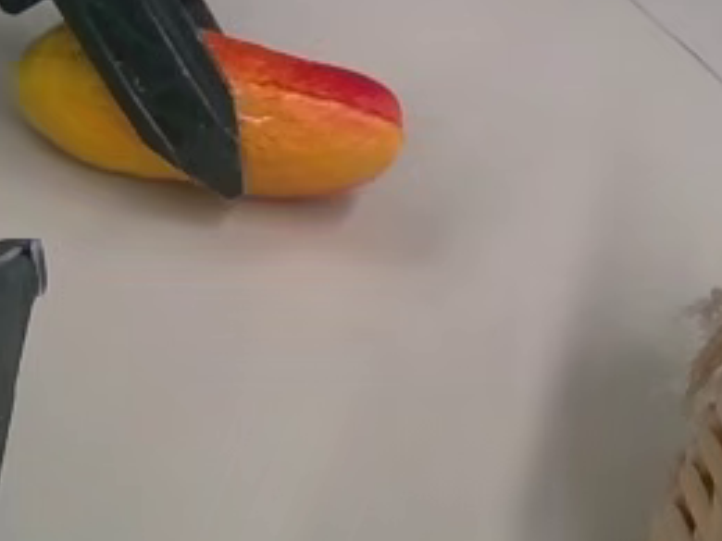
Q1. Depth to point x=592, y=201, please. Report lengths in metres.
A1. 0.385

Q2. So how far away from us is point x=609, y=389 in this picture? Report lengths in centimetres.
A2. 29.6

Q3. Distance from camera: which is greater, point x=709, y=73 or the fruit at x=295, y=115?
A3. point x=709, y=73

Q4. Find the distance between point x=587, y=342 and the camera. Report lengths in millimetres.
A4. 311

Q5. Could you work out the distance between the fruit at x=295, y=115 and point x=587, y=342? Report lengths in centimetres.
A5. 10.4

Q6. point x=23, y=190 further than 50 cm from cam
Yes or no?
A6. No

